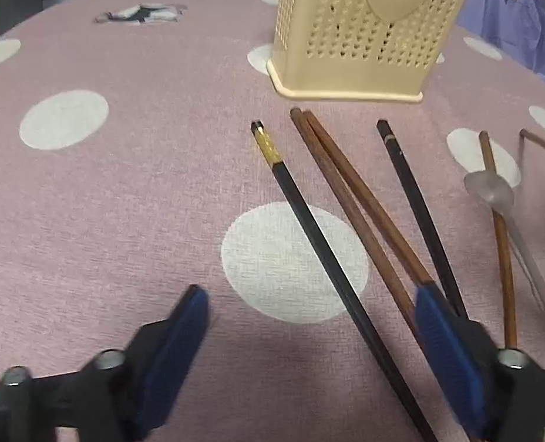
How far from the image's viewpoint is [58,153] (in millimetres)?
195

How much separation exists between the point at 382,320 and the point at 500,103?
1.020ft

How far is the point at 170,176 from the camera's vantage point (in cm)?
19.5

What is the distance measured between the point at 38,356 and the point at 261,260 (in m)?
0.113

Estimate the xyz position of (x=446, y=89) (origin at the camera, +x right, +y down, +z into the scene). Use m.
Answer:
(0.172, -0.130, 0.312)

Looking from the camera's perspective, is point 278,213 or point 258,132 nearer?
point 278,213

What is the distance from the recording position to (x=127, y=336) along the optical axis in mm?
136

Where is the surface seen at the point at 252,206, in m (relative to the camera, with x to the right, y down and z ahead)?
(-0.010, -0.008, 0.189)

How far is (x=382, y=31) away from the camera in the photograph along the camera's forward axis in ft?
0.730

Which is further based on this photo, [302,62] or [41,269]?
[302,62]

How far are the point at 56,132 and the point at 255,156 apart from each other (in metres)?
0.138

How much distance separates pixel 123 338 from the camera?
0.444 ft

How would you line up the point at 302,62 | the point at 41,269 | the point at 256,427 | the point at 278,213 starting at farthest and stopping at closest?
1. the point at 302,62
2. the point at 278,213
3. the point at 41,269
4. the point at 256,427

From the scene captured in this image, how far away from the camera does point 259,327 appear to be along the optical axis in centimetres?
14.7

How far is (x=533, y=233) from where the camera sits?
7.87 inches

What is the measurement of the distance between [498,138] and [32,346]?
363mm

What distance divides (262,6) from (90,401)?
45.0 cm

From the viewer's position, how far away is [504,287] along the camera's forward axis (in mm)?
169

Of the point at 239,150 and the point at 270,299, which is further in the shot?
the point at 239,150

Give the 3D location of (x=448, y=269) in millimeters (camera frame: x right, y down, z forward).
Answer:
(91, 27, 171)

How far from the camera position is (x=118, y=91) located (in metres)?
0.241

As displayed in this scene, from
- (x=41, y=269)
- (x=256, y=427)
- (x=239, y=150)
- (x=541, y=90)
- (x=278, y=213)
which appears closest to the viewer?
(x=256, y=427)

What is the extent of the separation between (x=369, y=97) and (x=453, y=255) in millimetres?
150
